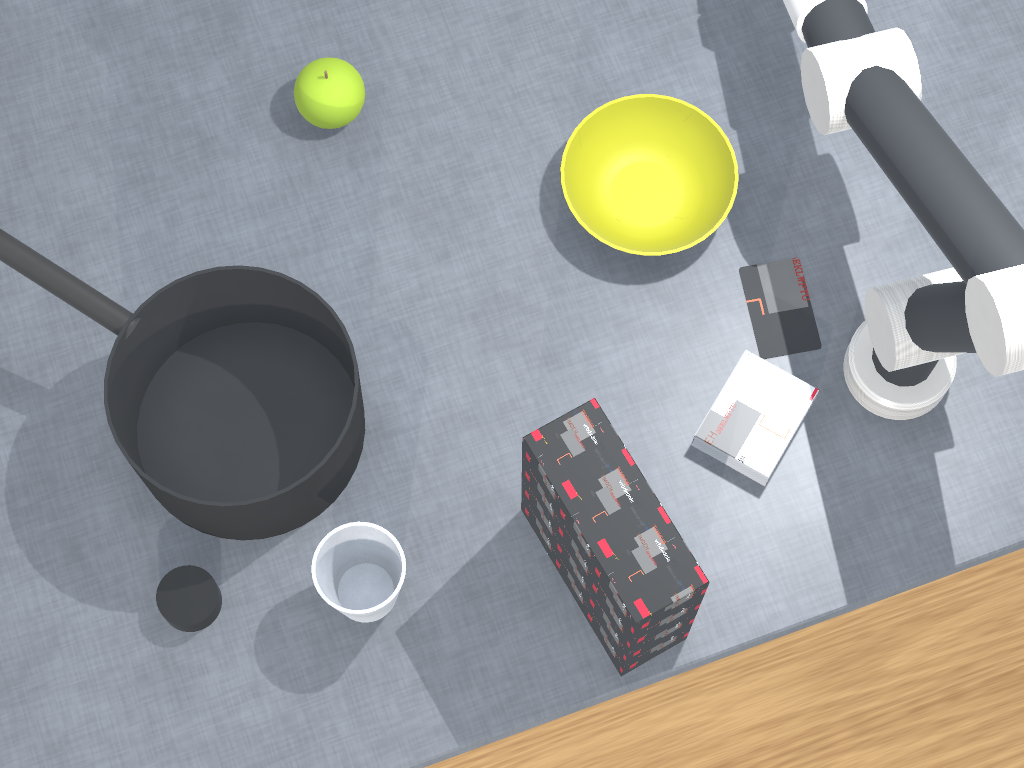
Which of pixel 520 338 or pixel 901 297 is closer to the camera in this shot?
pixel 901 297

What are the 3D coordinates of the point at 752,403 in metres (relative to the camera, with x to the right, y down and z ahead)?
(0.199, 0.016, 1.612)

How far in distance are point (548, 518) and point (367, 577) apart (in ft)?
0.586

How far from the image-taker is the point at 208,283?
157.5 cm

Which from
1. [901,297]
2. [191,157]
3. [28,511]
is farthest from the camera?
[191,157]

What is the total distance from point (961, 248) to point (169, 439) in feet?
2.225

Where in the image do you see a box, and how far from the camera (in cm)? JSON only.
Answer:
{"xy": [609, 537], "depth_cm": 139.8}

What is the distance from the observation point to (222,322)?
1652mm

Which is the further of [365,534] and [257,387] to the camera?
[257,387]

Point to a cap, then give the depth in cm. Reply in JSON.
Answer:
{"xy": [189, 598], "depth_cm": 156.1}

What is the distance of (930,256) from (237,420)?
61.2 cm

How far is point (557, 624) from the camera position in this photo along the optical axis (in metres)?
1.579

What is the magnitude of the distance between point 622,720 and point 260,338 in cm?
101.1

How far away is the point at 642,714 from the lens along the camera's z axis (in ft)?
8.142

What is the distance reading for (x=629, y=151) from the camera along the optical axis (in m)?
1.711

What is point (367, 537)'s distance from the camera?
1.542 m

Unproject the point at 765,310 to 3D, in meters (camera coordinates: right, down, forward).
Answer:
(0.217, -0.063, 1.668)

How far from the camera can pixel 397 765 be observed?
1.541m

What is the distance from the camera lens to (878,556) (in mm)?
1597
